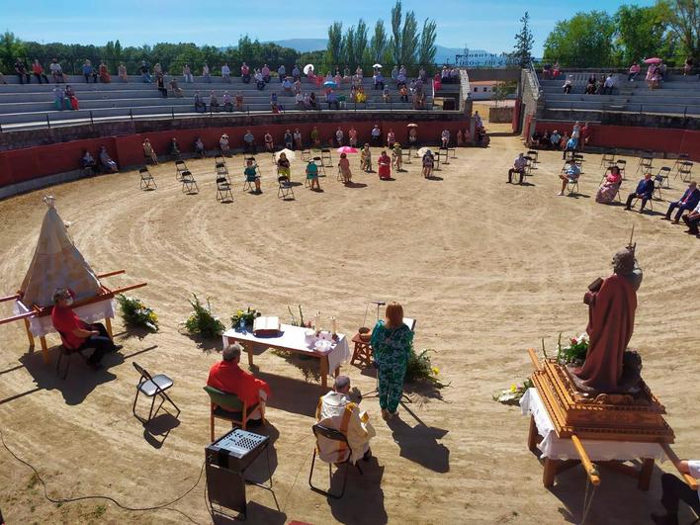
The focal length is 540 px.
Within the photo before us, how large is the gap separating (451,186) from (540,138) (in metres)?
12.3

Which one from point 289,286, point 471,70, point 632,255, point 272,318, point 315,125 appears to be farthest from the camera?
point 471,70

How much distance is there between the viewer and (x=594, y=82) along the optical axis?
36000 millimetres

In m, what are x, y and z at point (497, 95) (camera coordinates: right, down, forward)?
(20.57, -23.25, 75.38)

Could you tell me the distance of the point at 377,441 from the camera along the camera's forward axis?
7.52 m

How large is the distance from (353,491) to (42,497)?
12.1 feet

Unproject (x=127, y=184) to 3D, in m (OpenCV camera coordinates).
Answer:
(-9.71, -3.40, 23.59)

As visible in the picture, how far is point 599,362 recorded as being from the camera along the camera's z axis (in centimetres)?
612

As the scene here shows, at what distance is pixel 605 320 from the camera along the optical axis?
5.97m

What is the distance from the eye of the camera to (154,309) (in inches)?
465

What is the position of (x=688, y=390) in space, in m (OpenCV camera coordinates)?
(5.36, 2.02, 8.57)

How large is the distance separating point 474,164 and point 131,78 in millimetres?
22209

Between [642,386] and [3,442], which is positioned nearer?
[642,386]

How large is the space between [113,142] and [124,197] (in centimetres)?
645

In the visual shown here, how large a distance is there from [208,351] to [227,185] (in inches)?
491

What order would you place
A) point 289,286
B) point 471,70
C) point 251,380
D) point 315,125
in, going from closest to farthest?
point 251,380, point 289,286, point 315,125, point 471,70

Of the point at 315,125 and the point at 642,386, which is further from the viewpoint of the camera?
the point at 315,125

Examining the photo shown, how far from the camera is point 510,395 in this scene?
840cm

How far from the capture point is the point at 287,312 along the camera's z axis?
38.3 feet

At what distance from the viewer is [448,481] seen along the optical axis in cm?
665

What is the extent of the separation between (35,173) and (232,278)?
14750mm

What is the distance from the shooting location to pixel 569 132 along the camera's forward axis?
32375 millimetres
